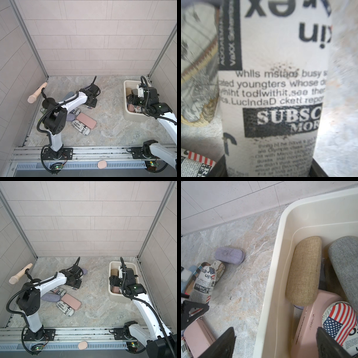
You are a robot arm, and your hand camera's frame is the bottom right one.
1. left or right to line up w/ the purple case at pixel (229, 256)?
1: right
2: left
2: left
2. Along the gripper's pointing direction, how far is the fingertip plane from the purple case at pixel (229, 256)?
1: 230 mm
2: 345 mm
2: 345 mm
